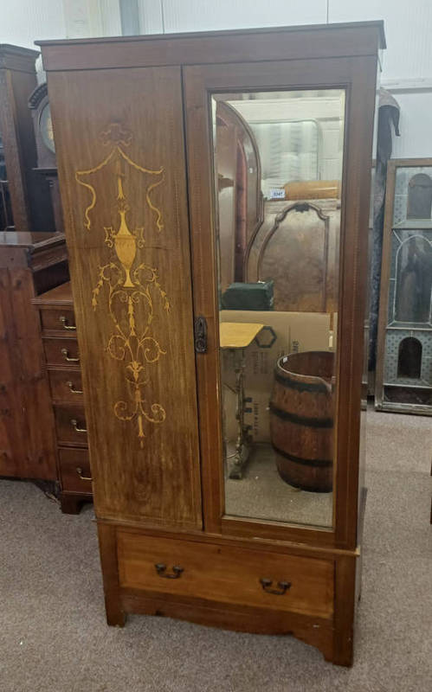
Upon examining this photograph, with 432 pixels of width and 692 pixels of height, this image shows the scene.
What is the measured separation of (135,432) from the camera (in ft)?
5.71

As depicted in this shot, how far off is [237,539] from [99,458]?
0.48 meters

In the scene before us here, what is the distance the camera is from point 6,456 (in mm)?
2725

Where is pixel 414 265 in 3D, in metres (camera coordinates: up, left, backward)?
(0.45, -1.10, -3.29)

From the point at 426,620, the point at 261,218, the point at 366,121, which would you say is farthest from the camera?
the point at 426,620

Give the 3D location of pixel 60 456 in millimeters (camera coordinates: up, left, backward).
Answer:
(-477, 673, -2561)

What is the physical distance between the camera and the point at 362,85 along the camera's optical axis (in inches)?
51.5

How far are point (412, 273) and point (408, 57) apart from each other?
44.4 inches

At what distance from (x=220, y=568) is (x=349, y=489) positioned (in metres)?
0.49

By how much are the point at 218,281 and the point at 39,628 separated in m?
1.33

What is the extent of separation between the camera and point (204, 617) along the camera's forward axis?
6.17 ft

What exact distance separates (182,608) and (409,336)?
83.0 inches

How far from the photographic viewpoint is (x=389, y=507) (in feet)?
8.38

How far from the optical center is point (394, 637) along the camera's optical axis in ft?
6.16

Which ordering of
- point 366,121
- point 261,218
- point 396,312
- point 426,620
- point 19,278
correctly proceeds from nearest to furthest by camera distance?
point 366,121 → point 261,218 → point 426,620 → point 19,278 → point 396,312

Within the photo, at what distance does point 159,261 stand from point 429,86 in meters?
2.30

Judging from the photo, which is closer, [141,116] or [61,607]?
[141,116]

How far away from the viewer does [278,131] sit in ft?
5.00

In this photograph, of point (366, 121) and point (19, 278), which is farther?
point (19, 278)

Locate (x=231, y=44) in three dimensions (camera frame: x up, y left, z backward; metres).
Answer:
(0.69, -0.04, -1.35)

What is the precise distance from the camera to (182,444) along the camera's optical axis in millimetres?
1711

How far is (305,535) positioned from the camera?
1698mm

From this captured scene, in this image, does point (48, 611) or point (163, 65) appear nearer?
point (163, 65)
